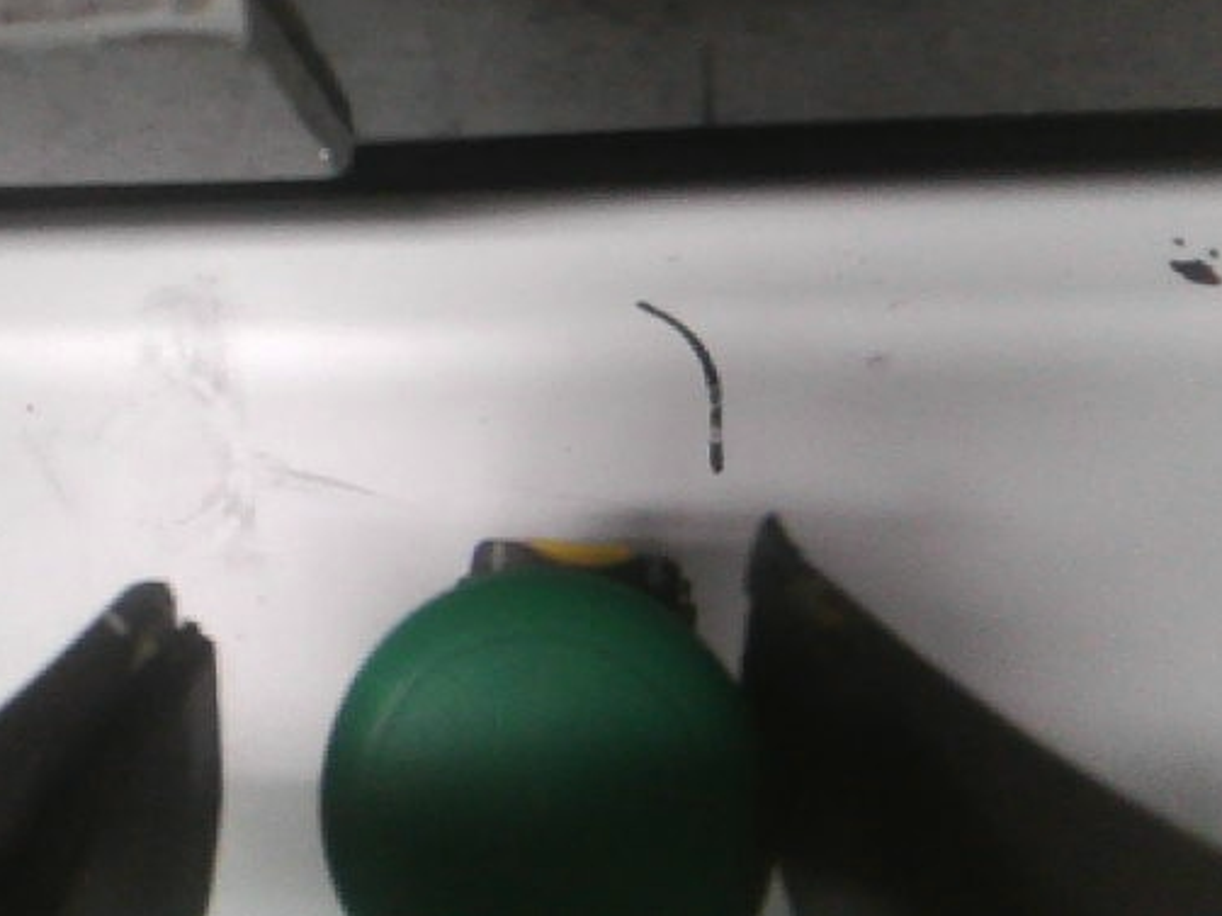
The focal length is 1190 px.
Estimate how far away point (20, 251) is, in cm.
19.5
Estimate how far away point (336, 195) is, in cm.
19.0
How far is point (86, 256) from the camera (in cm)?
19.3
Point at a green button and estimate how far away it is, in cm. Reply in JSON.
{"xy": [542, 751], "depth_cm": 9.8}
